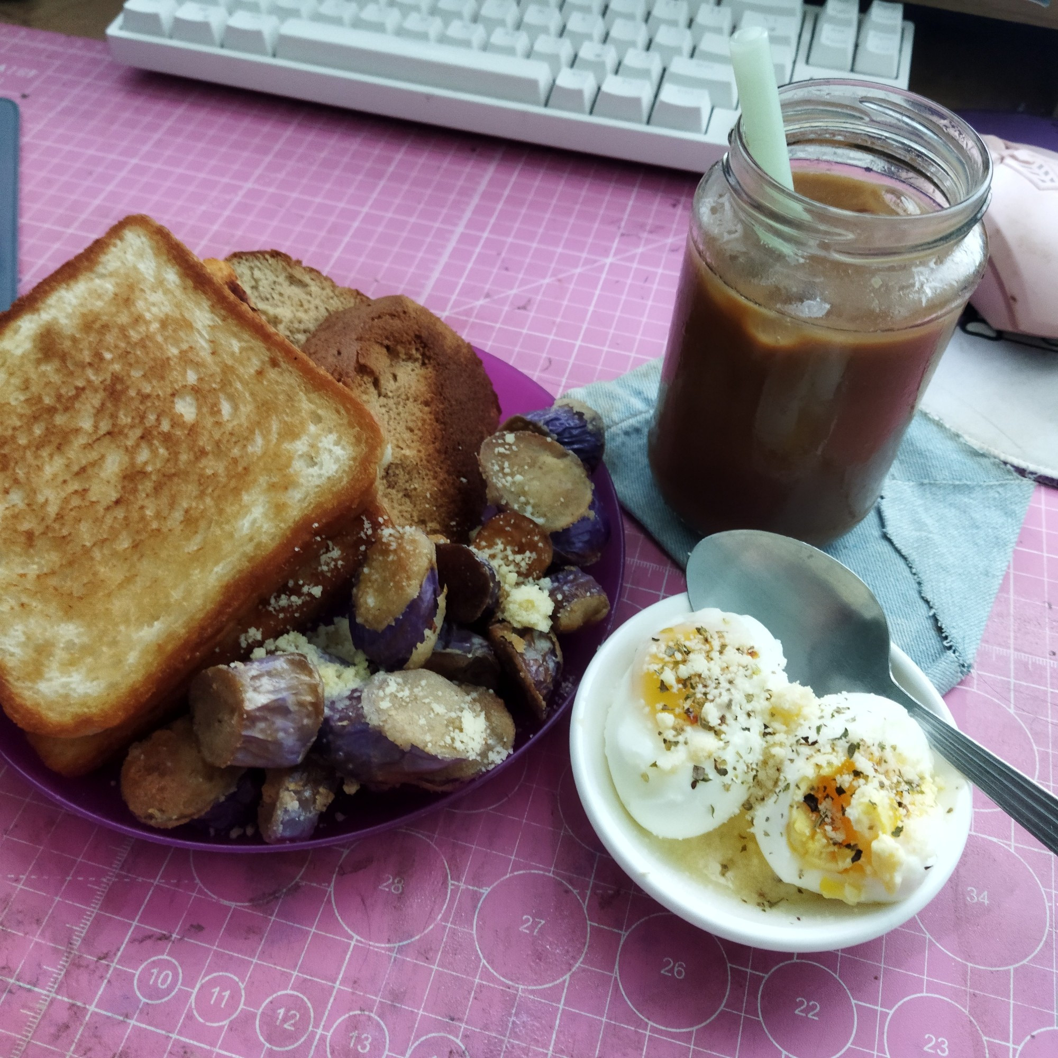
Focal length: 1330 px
- Determine the physical width of the white ceramic bowl seen at column 699, row 893.
- approximately 0.091 meters
- Determine the physical width of the glass mason jar seen at column 817, row 309.
- approximately 0.070 meters
- Quick question, how long is the glass mason jar seen at column 817, row 309?
- approximately 0.123 meters
- What distance separates the keyboard key seen at column 416, row 60 from the camera?
- approximately 0.504 meters
- The keyboard key seen at column 416, row 60 is how far from the toasted bread slice seen at column 239, row 639?
- approximately 0.262 meters
- Camera distance of the toasted bread slice seen at column 239, row 639?
- approximately 0.346 meters
